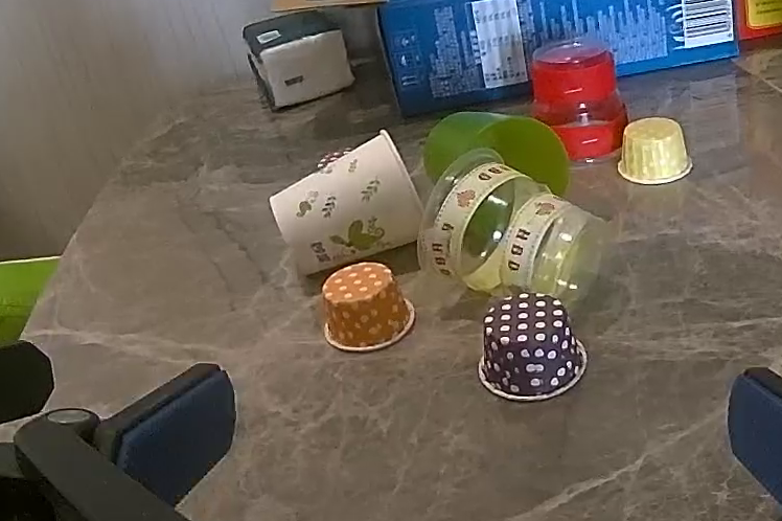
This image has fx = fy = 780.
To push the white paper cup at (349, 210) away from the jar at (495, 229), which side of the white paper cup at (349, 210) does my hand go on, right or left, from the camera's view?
Right.
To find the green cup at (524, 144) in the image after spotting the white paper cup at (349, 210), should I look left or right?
Right.
